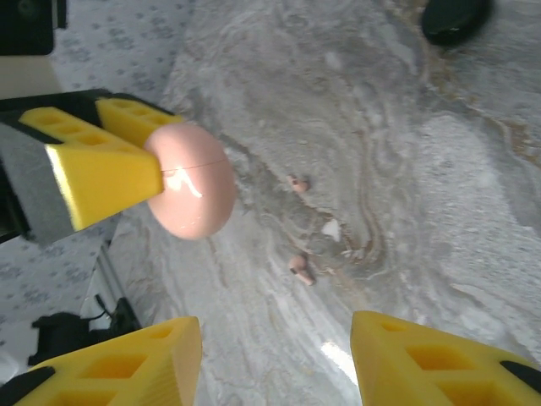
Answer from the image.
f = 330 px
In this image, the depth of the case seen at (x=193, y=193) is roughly 4.9 inches.
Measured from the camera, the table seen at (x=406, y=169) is 10.3 inches away.
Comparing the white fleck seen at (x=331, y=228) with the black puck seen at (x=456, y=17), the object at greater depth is the white fleck.
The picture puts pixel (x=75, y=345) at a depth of 18.1 inches.
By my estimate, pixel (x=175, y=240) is 20.1 inches from the camera.
